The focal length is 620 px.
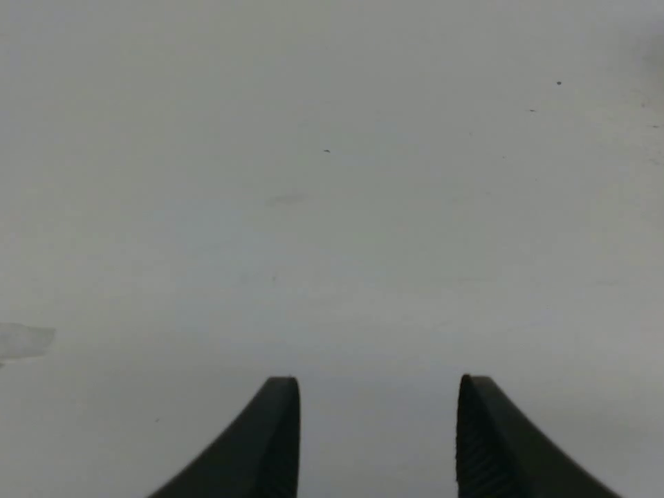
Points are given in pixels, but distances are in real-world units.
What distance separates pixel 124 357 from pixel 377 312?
105mm

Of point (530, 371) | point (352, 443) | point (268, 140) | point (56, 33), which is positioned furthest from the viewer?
point (56, 33)

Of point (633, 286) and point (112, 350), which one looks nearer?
point (112, 350)

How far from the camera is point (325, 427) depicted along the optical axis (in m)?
0.232

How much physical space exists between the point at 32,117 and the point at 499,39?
1.086 feet

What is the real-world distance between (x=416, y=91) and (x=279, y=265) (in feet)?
0.604

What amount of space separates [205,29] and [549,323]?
0.331m

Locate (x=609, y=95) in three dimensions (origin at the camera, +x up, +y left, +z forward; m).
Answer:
(0.105, -0.190, 0.423)

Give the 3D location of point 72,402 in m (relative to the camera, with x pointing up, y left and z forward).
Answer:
(-0.057, 0.096, 0.237)

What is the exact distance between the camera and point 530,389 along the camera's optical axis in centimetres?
24.7

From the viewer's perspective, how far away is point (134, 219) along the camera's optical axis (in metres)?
0.311

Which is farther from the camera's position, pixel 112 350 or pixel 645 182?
pixel 645 182

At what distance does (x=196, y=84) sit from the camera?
1.333 ft

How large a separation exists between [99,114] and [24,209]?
0.087 metres

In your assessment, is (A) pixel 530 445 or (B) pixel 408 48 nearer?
(A) pixel 530 445

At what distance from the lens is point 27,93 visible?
0.389 meters

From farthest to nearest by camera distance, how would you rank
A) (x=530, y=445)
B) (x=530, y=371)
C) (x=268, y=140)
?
(x=268, y=140) > (x=530, y=371) > (x=530, y=445)

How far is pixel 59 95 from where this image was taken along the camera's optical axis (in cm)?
38.9

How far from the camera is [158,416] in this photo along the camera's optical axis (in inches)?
9.23

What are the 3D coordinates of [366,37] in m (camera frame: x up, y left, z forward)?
(0.158, -0.026, 0.469)

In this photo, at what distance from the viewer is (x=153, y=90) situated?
0.398 m

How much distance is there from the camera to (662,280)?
294mm

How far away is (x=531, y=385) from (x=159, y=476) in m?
0.145
